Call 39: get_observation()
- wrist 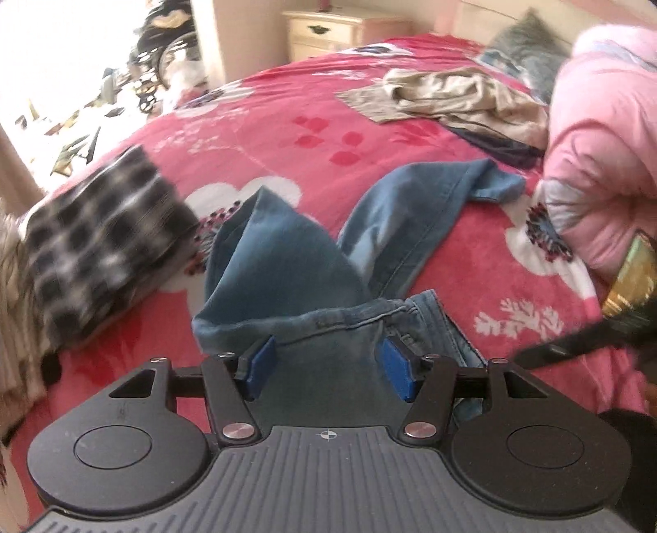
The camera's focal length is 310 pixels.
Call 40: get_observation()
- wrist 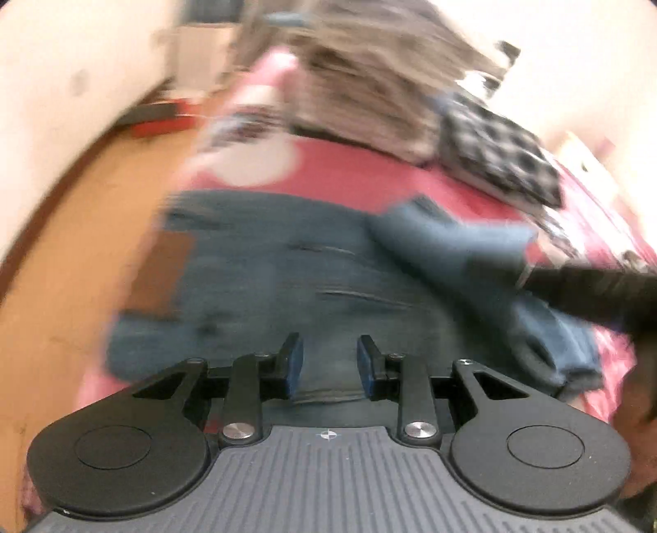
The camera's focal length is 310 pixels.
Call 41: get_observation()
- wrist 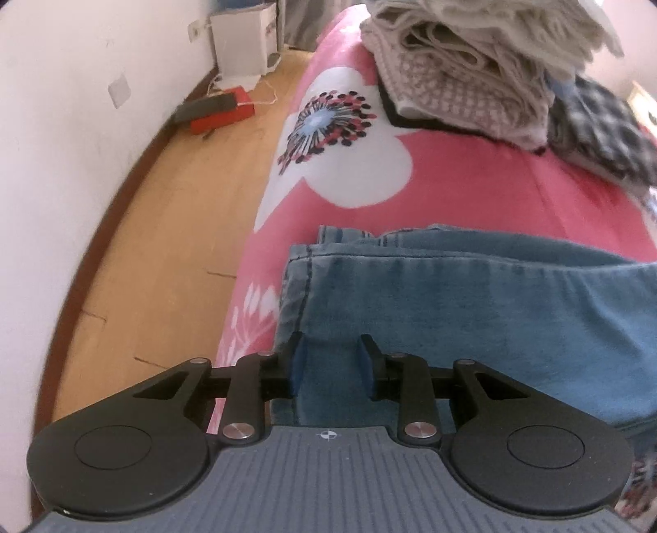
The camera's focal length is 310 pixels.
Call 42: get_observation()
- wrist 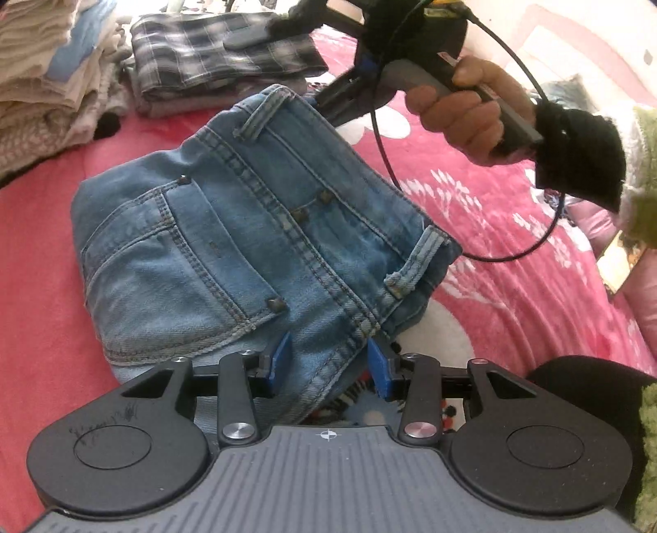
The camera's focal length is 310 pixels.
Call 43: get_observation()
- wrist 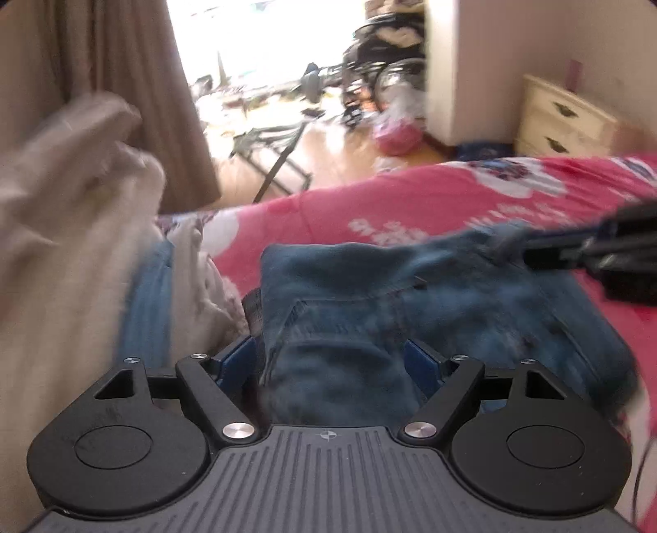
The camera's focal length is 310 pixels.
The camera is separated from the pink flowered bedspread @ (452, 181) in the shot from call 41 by 25.0 cm.
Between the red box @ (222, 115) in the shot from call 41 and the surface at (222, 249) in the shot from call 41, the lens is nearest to the surface at (222, 249) in the shot from call 41.
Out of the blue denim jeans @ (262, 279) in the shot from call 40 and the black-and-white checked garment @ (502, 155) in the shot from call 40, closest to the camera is the blue denim jeans.
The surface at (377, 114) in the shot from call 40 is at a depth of 34.8 cm.
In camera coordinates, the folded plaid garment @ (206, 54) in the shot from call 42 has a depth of 29.9 cm.
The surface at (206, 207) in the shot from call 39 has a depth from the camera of 41.7 cm.
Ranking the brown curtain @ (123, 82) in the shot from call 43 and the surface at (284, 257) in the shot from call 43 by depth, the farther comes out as the brown curtain @ (123, 82) in the shot from call 43.
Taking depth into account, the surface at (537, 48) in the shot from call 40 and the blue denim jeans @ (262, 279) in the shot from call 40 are 218.2 cm apart.
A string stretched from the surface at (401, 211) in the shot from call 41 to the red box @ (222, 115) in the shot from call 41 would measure 97.8 cm.
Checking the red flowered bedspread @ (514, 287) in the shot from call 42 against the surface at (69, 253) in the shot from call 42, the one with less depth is the surface at (69, 253) in the shot from call 42.
